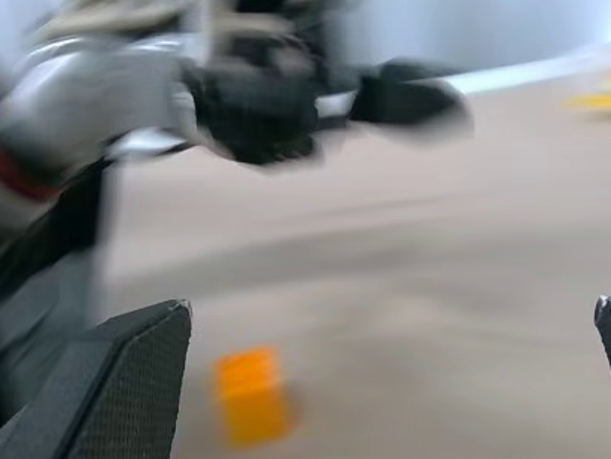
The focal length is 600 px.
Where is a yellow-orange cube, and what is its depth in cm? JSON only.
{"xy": [254, 397], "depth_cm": 28.5}
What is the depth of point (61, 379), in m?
0.069
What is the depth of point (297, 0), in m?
0.305
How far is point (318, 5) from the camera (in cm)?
30.8
